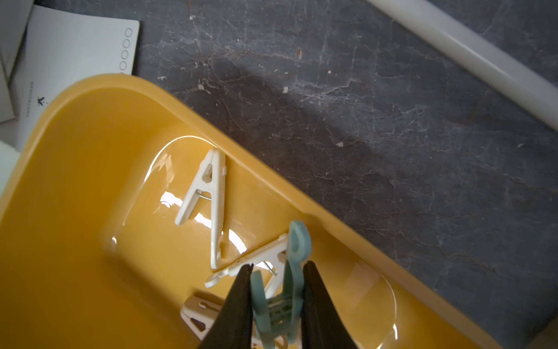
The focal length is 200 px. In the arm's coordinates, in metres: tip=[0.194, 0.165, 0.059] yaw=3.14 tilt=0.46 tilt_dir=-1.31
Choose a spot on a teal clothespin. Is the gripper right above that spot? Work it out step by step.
Teal clothespin: pixel (277, 310)
Spot straight below the gripper: (275, 280)
Gap right in the picture ≈ 0.003 m
Gap up in the picture ≈ -0.006 m
Picture right, in the arm's axes = (cos(yaw), sin(yaw)) = (cos(3.14), sin(3.14)) = (-1.000, 0.002)
Picture up, in the arm's axes = (-sin(yaw), cos(yaw)) = (-0.002, -1.000)
Move = gap right * picture right + gap up * picture up = 0.003 * (-1.000, 0.002) + (-0.006) * (-0.002, -1.000) = (-0.003, 0.006) m
New position = tip + move = (0.194, 0.165) + (-0.003, 0.006) = (0.191, 0.171) m
Length of the move = sqrt((-0.003)^2 + 0.006^2) = 0.007 m
Lined up (within 0.02 m)? 0.007 < 0.02, so yes
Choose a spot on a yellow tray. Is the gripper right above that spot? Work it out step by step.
Yellow tray: pixel (103, 269)
Spot straight below the gripper: (275, 280)
Gap right in the picture ≈ -0.139 m
Gap up in the picture ≈ -0.024 m, after correcting for the viewing angle (in raw pixels, the point is above the landing spot)
Picture right, in the arm's axes = (cos(yaw), sin(yaw)) = (cos(3.14), sin(3.14)) = (-1.000, 0.002)
Picture up, in the arm's axes = (-sin(yaw), cos(yaw)) = (-0.002, -1.000)
Move = gap right * picture right + gap up * picture up = -0.139 * (-1.000, 0.002) + (-0.024) * (-0.002, -1.000) = (0.139, 0.024) m
New position = tip + move = (0.194, 0.165) + (0.139, 0.024) = (0.333, 0.189) m
Length of the move = sqrt(0.139^2 + 0.024^2) = 0.141 m
Lined up (within 0.02 m)? 0.141 >= 0.02, so no
